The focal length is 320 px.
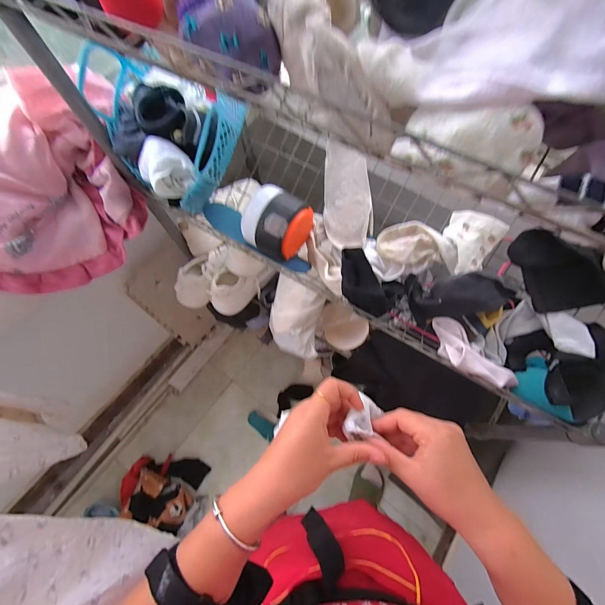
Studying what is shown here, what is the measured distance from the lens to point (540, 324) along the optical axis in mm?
503

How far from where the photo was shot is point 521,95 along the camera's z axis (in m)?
0.20

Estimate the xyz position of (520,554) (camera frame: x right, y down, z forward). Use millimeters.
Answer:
(184, 211, 271)

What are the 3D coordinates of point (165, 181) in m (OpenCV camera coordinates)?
(-0.214, -0.190, 0.509)

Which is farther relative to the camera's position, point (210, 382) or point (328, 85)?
point (210, 382)

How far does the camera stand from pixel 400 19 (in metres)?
0.24

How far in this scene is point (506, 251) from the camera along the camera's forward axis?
51.5cm

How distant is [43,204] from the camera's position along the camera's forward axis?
559 millimetres

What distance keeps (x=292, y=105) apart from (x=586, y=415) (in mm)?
548

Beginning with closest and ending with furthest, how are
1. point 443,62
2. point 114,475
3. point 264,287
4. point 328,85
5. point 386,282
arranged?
point 443,62 < point 328,85 < point 386,282 < point 264,287 < point 114,475

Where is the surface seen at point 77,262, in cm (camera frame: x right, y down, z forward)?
(-41.9, -7.5, 61.4)

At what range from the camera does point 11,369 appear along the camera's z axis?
0.76 metres

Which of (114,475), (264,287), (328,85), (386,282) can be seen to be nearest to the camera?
(328,85)

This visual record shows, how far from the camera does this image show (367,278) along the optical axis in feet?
1.63

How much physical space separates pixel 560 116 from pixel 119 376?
4.572ft

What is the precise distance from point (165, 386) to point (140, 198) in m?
0.99

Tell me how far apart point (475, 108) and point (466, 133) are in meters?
0.02

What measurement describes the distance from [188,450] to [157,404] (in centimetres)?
23.1

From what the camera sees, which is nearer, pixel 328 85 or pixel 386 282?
pixel 328 85

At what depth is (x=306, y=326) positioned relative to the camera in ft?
2.52

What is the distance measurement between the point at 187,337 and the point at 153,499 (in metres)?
0.59

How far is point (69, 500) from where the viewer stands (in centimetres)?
120.7
